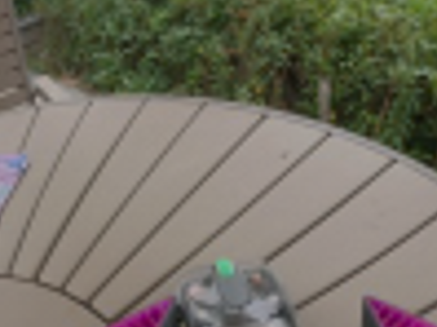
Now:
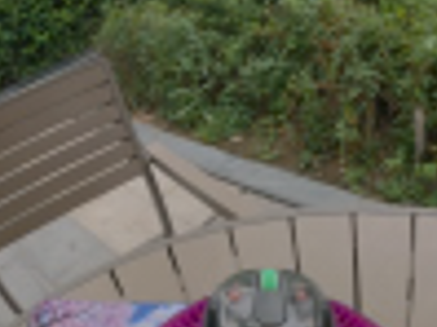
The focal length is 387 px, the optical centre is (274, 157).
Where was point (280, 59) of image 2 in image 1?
[197, 28]
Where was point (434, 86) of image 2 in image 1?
[341, 58]
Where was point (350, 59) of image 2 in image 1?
[261, 28]
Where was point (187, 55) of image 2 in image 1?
[112, 19]
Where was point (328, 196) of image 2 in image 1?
hidden
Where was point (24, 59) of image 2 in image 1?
out of view
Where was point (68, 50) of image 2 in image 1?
hidden
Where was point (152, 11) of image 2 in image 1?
out of view
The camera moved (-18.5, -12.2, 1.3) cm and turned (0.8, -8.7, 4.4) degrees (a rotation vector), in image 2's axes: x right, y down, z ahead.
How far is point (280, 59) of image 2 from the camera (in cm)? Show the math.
Match in image 1: (197, 28)
Lens distortion: too large to triangulate
Depth ≈ 203.5 cm
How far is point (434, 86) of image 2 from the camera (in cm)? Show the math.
Match in image 1: (341, 58)
Lens distortion: too large to triangulate
Depth ≈ 153.9 cm
